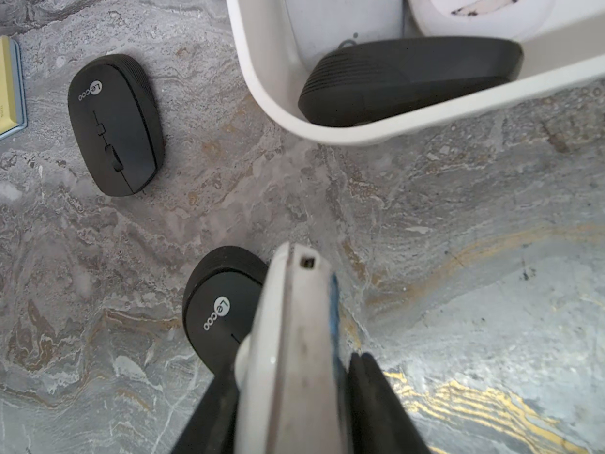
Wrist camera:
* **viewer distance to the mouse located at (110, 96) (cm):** 21.2
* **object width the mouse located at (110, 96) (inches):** 2.3
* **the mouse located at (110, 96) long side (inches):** 3.5
